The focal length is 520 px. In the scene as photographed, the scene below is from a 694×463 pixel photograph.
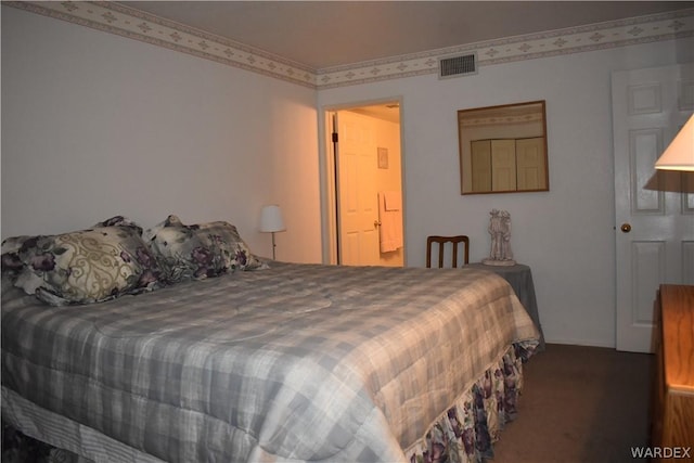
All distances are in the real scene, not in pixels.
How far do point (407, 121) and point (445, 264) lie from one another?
1.29m

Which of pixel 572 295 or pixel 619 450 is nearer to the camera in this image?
pixel 619 450

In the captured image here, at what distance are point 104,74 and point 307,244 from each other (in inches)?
90.9

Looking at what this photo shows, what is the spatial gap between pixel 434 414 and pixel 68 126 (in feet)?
8.03

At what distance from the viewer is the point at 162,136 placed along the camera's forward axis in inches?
134

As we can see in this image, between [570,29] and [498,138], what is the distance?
3.06 feet

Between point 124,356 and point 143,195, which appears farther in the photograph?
point 143,195

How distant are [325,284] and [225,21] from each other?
6.74 feet

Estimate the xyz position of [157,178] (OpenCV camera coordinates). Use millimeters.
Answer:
(-1223, -343, 3359)

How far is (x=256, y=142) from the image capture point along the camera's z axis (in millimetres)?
4184

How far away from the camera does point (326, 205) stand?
502cm

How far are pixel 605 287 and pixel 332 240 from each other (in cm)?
240

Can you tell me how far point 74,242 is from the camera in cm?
232

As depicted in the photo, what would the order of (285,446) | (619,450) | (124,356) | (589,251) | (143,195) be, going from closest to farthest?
(285,446)
(124,356)
(619,450)
(143,195)
(589,251)

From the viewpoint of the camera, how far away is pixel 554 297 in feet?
13.3

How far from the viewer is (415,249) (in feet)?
15.2

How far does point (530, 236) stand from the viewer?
13.5ft

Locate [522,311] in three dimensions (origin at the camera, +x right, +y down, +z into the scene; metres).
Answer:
(0.94, 0.43, 2.79)

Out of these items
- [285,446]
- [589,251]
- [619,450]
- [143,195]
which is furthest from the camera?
[589,251]

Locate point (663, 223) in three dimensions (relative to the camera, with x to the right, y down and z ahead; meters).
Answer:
(2.18, -0.05, 3.58)

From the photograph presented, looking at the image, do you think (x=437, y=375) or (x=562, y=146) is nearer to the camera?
(x=437, y=375)

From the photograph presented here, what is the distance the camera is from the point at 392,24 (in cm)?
371

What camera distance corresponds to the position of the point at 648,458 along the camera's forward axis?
1.89 meters
